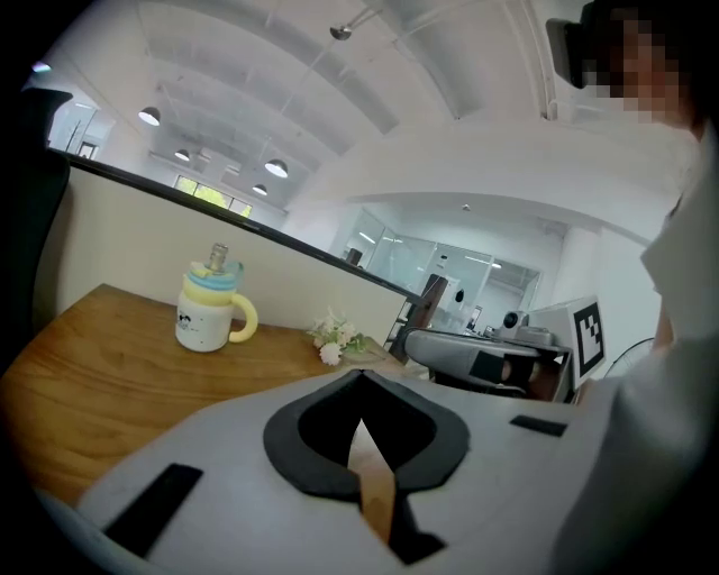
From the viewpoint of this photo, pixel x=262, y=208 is 16.0 ft away.
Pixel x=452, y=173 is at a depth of 5.2 ft.
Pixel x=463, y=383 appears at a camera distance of 0.3 ft.
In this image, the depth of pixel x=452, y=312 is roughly 10.2 ft.
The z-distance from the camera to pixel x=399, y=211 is 12.8 ft.
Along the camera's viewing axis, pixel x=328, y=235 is 10.9 ft out.
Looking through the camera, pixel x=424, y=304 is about 4.8 ft away.
